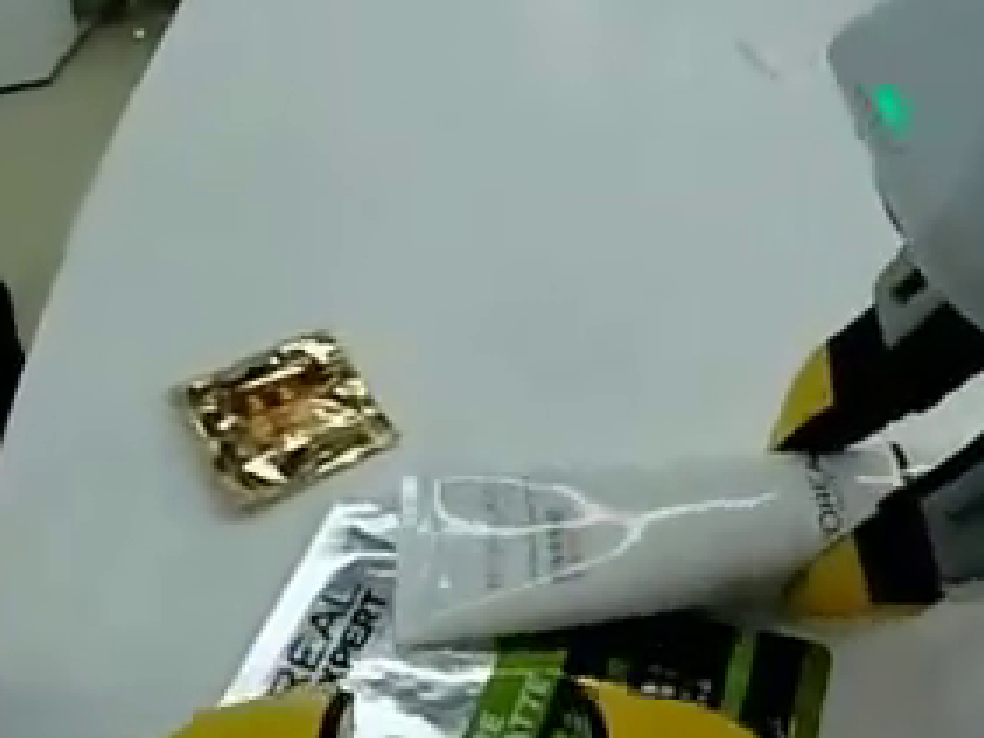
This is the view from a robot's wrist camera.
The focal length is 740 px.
Query: If someone said the small gold crinkled packet at (x=288, y=414) is to the right of the tube at (x=506, y=550) in this photo, would they be wrong?
Result: yes
Query: If this photo were printed as a transparency, would the small gold crinkled packet at (x=288, y=414) appear on the right or left when viewed face-up?
Result: left
Query: Picture a shutter sliding up over the image from the bottom. Which gets covered first: the small gold crinkled packet at (x=288, y=414) or the tube at (x=506, y=550)?
Result: the tube
